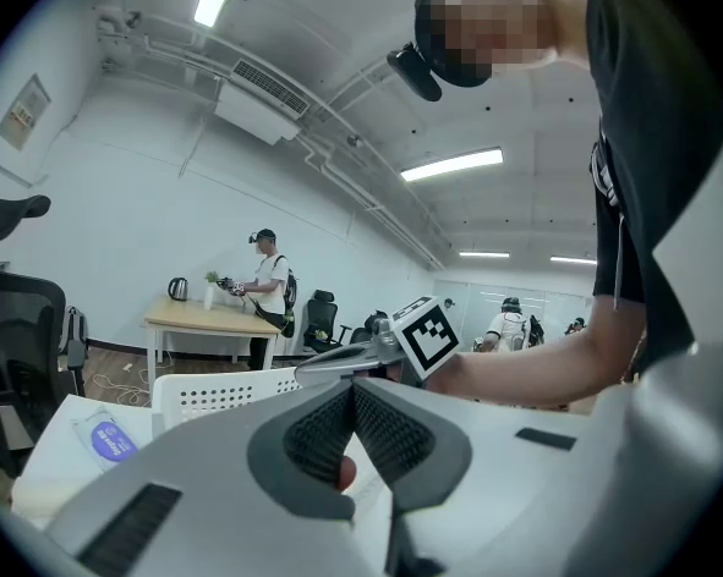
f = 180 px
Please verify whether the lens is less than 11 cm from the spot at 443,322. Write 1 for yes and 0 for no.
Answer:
0
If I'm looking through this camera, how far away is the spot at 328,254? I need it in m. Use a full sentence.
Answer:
Looking through the camera, the spot at 328,254 is about 3.034 m away.
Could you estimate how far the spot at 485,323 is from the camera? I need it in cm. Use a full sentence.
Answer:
Seen from the camera, the spot at 485,323 lies at a depth of 460.4 cm.
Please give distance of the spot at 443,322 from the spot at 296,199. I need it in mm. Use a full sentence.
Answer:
A straight line from the spot at 443,322 to the spot at 296,199 would be 2874 mm long.
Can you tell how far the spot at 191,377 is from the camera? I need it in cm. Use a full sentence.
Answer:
From the lens, the spot at 191,377 is about 20.2 cm away.
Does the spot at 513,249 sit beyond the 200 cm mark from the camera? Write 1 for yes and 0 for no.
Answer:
1
